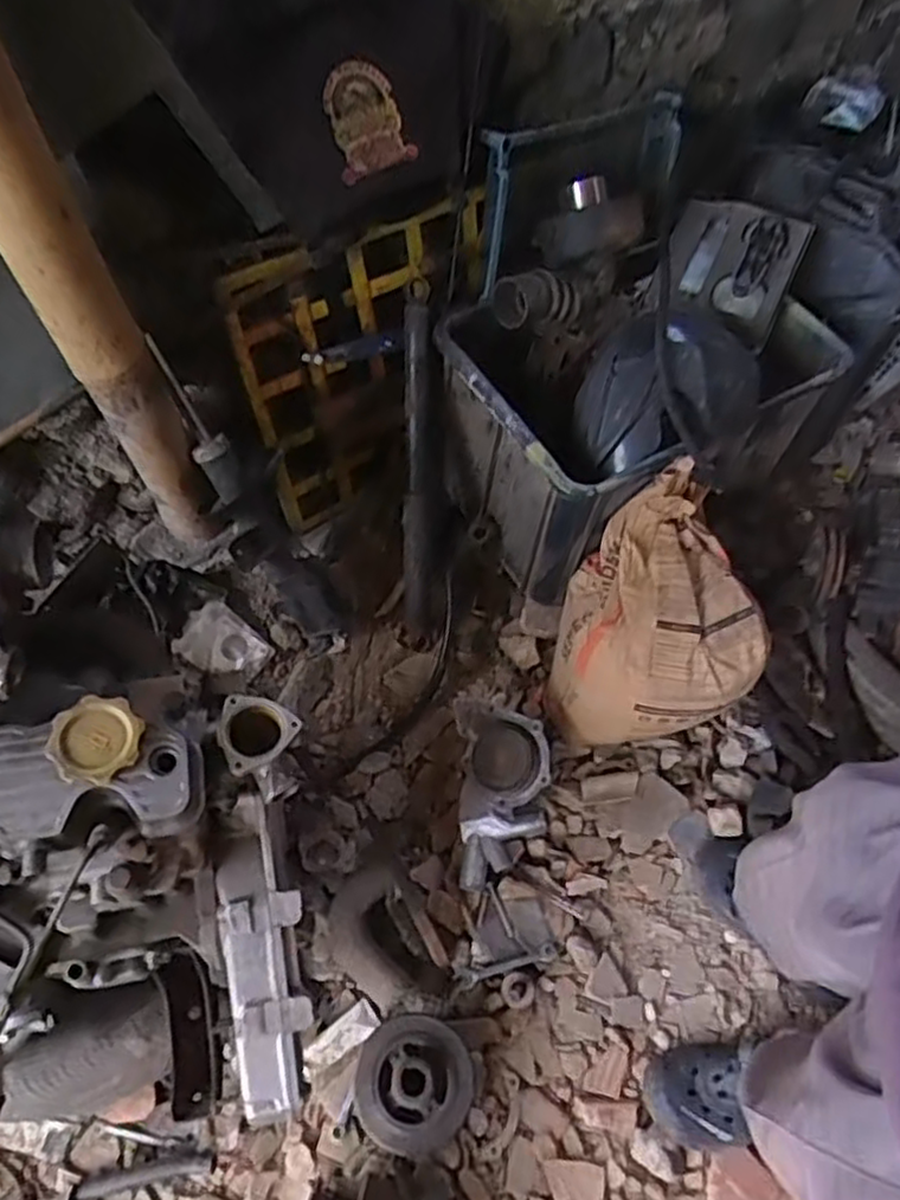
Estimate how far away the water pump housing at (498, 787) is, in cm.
119.1
